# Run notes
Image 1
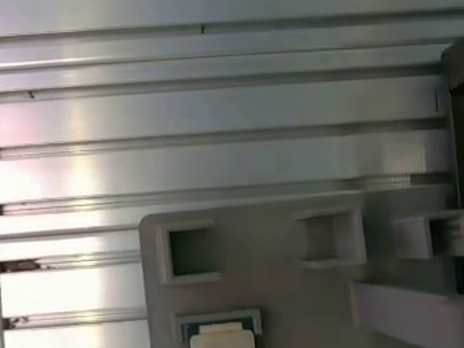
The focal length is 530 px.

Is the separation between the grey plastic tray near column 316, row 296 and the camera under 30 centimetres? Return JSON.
{"estimate": false}
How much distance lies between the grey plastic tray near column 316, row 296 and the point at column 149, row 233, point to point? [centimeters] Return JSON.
{"estimate_cm": 12.3}
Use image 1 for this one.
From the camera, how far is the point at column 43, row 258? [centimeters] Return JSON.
{"estimate_cm": 35.4}
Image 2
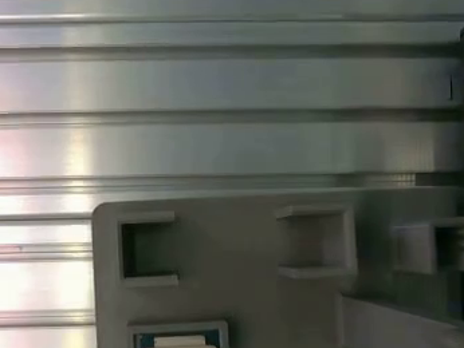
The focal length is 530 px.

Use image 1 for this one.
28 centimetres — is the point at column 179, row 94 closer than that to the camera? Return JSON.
{"estimate": false}
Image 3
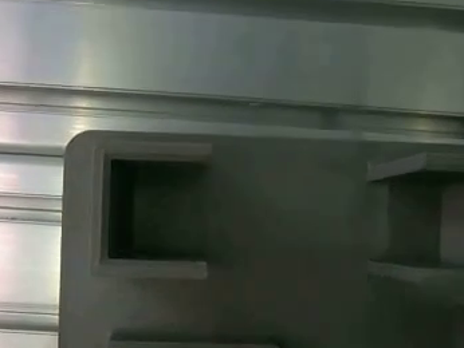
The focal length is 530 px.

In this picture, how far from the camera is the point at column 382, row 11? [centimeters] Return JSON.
{"estimate_cm": 20.9}
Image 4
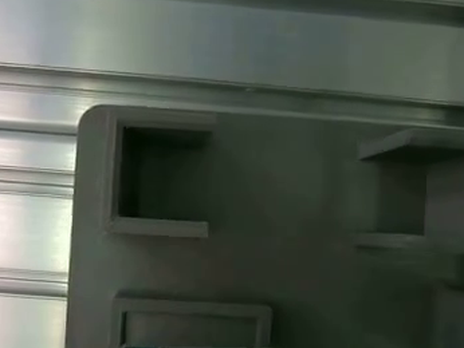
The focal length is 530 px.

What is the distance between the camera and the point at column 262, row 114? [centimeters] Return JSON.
{"estimate_cm": 21.5}
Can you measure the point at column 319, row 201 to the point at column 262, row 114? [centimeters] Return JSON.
{"estimate_cm": 4.1}
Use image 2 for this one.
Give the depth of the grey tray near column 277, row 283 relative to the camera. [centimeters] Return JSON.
{"estimate_cm": 31.2}
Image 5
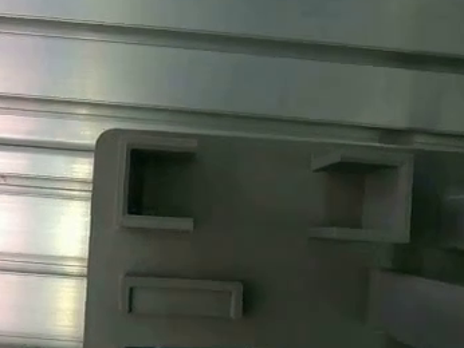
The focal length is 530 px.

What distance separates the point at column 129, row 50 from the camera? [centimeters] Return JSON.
{"estimate_cm": 26.9}
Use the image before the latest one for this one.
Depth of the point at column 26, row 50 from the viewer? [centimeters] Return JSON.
{"estimate_cm": 20.2}
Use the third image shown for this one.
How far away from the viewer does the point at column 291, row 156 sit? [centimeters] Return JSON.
{"estimate_cm": 19.2}
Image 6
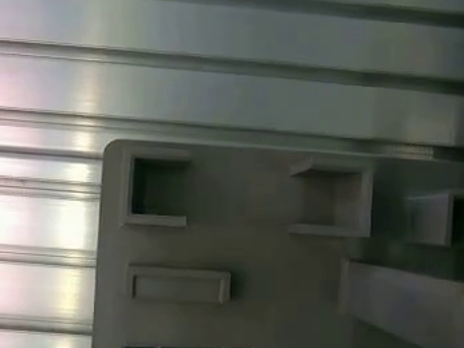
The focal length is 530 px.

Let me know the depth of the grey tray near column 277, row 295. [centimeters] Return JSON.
{"estimate_cm": 30.6}
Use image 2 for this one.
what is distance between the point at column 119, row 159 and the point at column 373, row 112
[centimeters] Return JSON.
{"estimate_cm": 15.8}
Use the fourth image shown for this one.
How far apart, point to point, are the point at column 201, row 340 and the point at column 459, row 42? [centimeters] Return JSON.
{"estimate_cm": 15.6}
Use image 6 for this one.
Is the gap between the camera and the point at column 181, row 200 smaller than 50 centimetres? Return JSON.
{"estimate": true}
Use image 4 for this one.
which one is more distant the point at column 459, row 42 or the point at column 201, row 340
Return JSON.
{"estimate": "point at column 459, row 42"}
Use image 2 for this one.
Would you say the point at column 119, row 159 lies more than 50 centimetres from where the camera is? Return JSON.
{"estimate": false}
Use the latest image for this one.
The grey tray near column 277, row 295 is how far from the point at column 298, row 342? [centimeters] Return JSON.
{"estimate_cm": 3.0}
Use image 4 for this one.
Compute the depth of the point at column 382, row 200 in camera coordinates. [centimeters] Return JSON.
{"estimate_cm": 21.1}
